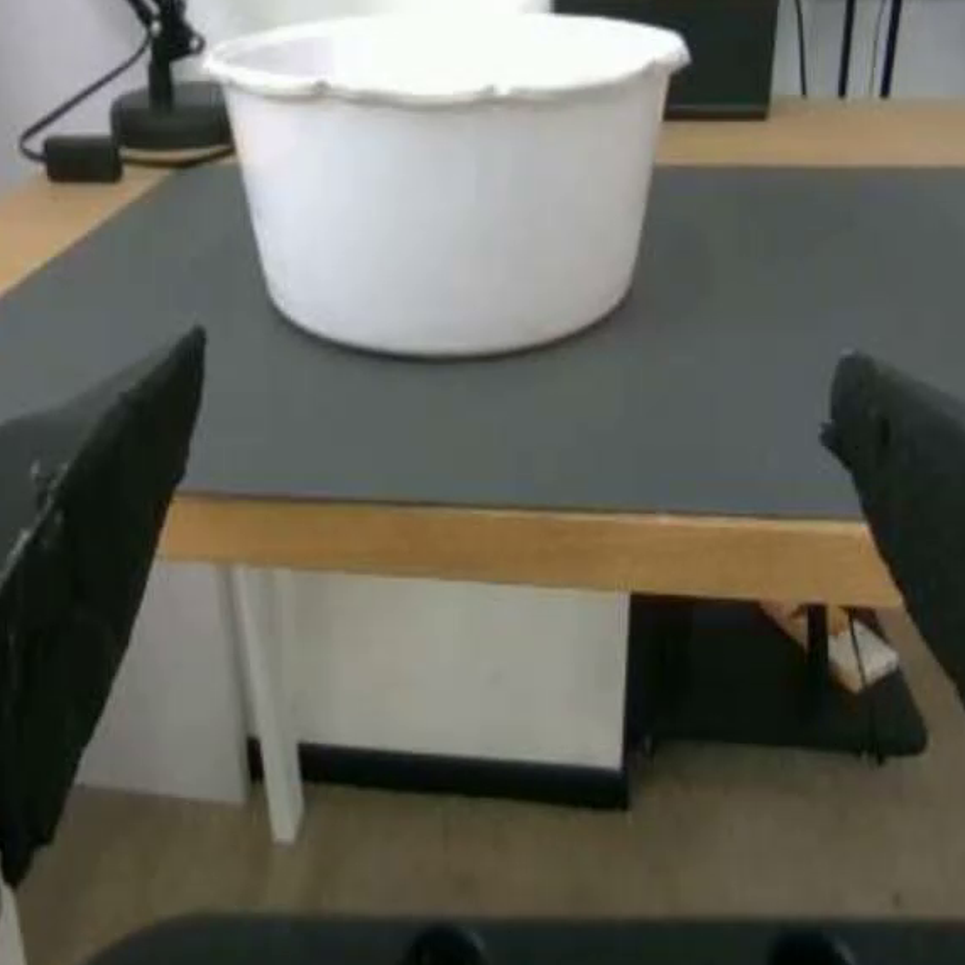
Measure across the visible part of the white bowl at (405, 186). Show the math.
Actual size ≈ 18.7 cm
Edge pixels: (246, 190), (647, 181)
Apparent size = √((647 - 246)² + (190 - 181)²) = 401 px
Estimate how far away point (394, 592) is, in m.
1.14
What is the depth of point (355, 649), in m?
1.17
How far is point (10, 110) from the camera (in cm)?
95.8
